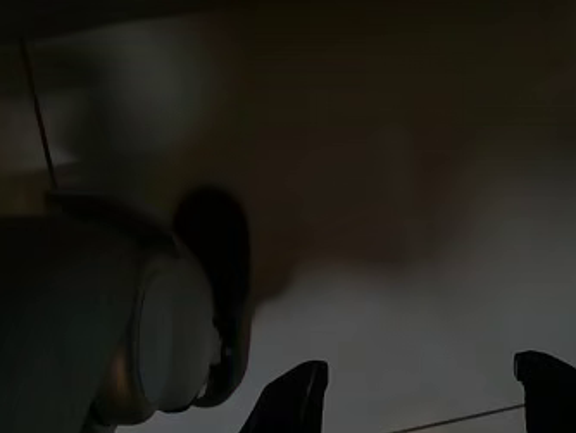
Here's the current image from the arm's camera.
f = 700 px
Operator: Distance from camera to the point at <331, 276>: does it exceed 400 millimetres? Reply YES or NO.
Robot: YES
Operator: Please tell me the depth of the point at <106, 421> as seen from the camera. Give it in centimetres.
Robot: 26.3 centimetres
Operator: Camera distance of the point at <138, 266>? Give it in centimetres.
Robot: 26.9 centimetres
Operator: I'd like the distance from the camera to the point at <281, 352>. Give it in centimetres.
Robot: 60.9 centimetres
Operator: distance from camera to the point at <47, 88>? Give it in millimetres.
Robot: 589 millimetres
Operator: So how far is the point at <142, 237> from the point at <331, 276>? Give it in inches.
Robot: 13.1 inches
